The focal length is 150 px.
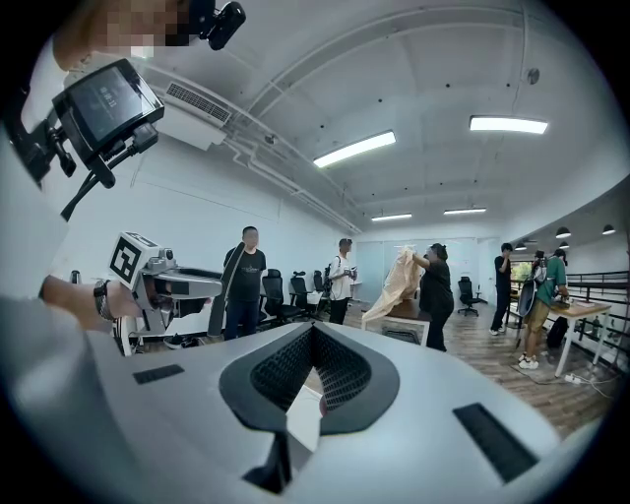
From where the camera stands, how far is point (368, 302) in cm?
512.1

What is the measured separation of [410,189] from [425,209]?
109.1 cm

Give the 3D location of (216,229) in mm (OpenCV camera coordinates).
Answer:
(-1628, -372, 2212)

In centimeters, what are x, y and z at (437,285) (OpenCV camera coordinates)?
(147.1, 40.3, 144.9)

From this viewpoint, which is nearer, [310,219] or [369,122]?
[369,122]

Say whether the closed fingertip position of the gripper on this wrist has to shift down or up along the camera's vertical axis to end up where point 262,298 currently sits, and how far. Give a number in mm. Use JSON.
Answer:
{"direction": "down", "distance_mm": 755}

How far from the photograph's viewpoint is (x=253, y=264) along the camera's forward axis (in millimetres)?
1722

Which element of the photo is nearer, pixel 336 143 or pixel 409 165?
pixel 336 143

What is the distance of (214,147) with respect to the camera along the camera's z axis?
6.690 ft

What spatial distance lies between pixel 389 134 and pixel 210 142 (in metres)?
2.42

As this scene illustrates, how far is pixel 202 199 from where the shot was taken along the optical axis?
78.65 inches

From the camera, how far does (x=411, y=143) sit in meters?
2.24

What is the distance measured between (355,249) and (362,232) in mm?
730

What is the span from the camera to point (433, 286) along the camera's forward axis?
4.845 ft

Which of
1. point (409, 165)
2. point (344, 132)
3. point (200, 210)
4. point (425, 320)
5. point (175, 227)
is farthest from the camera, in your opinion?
point (409, 165)

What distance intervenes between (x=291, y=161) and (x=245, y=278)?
2.59 metres

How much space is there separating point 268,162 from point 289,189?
0.77 meters

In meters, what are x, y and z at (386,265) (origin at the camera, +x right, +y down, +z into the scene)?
(2.631, 0.478, 5.075)

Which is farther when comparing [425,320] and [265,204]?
[265,204]

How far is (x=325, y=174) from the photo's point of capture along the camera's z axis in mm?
2698

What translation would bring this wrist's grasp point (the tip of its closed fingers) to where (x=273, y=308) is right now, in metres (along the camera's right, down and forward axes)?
(-0.711, 0.948, 2.388)

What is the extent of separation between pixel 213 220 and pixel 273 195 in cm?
141.9

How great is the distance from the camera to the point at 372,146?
64.67 inches

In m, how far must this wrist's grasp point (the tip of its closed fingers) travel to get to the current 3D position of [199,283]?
0.19

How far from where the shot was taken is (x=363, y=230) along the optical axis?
577.0 centimetres

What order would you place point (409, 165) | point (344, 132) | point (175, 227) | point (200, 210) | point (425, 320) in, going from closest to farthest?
point (425, 320), point (175, 227), point (200, 210), point (344, 132), point (409, 165)

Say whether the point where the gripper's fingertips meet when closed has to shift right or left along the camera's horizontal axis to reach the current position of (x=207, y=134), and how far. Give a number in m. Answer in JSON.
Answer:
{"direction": "left", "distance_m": 1.447}
